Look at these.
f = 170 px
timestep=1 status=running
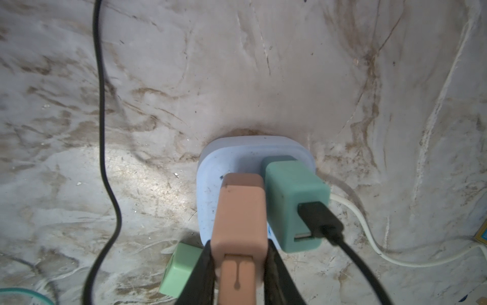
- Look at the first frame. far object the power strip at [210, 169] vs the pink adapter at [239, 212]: The power strip.
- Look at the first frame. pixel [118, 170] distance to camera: 0.143 m.
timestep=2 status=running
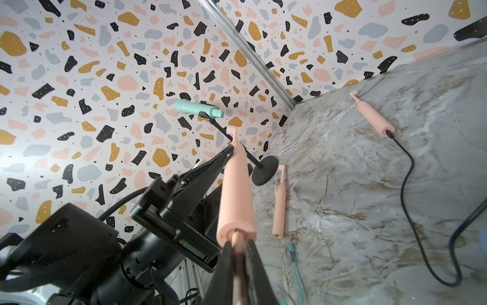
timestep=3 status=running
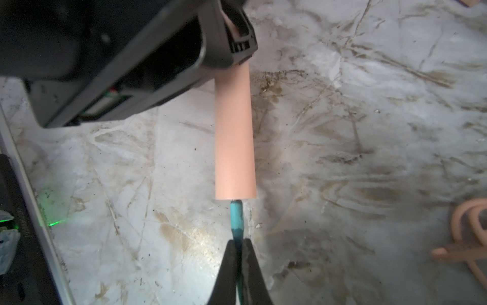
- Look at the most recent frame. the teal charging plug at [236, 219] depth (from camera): 0.095 m.
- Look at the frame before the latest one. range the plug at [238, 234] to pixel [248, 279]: 0.025 m.
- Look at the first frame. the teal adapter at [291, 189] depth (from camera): 0.087 m.
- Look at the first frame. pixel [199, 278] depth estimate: 0.061 m.
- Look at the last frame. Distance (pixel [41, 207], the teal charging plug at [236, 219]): 0.218 m.
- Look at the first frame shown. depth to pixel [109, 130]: 0.133 m.
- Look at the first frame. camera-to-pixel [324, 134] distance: 0.163 m.
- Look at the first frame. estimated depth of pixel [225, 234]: 0.073 m.
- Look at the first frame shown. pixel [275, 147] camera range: 0.125 m.
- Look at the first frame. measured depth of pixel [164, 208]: 0.161 m.
